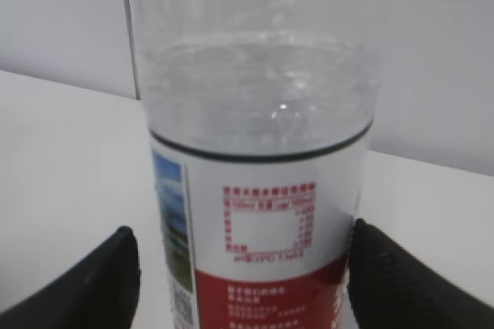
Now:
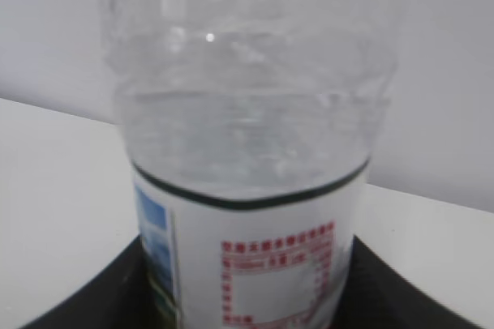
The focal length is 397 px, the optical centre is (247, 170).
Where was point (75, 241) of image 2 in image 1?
[100, 213]
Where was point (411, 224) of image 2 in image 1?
[395, 198]
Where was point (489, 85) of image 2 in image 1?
[470, 73]
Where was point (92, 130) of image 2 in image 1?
[109, 117]
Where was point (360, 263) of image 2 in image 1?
on the gripper
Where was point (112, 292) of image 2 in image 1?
on the gripper
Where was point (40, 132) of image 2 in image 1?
[61, 118]
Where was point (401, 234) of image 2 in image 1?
[385, 206]
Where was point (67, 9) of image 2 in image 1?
[84, 3]
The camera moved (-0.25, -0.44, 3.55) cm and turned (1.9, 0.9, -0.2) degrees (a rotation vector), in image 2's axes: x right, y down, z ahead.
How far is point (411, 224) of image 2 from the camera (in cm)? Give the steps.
Same point in image 1: (395, 198)
Lens distortion: small
Corrected for the turn = (395, 198) rotated by (-1.9, -0.9, 0.2) degrees = (388, 212)
Shift in x = 388 - 411 = -23 px
Pixels from centre = 388 - 247 = 141 px
Depth = (focal length * move right - pixels from centre * move ahead) / shift = (397 * (-0.25) - 141 * 3.55) / (-23) = (-99.25 - 500.55) / (-23) = -599.8 / (-23) = 26.1 cm
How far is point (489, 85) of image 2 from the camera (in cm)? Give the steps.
Same point in image 1: (470, 73)
Lens distortion: small
Corrected for the turn = (470, 73) rotated by (-1.9, -0.9, 0.2) degrees = (461, 88)
Shift in x = 461 - 489 = -28 px
Pixels from centre = 461 - 247 = 214 px
Depth = (focal length * move right - pixels from centre * move ahead) / shift = (397 * (-0.25) - 214 * 3.55) / (-28) = (-99.25 - 759.7) / (-28) = -858.95 / (-28) = 30.7 cm
